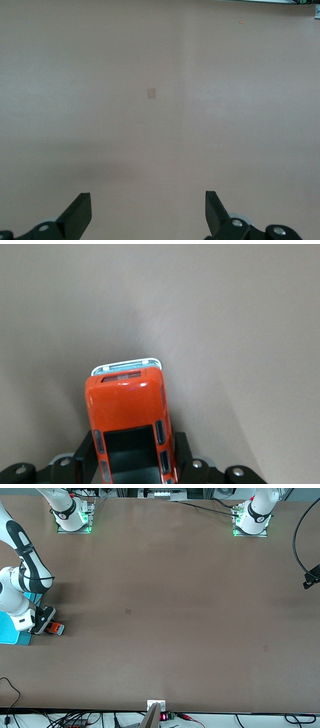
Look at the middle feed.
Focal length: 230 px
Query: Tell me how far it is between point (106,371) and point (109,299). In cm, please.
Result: roughly 6.8 cm
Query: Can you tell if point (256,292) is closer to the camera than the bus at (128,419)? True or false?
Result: false
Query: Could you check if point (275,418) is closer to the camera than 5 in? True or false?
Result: false
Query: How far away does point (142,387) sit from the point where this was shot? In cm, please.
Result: roughly 11.8 cm
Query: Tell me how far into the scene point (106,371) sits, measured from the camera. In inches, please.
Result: roughly 5.6 in
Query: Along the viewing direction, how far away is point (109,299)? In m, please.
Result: roughly 0.179 m
